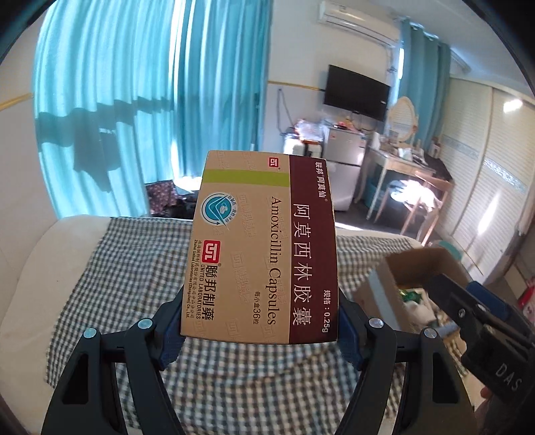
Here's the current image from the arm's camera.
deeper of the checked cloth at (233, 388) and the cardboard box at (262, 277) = The checked cloth.
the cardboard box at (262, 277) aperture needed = 7.2 centimeters.
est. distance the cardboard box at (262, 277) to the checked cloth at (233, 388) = 34.0 centimeters.
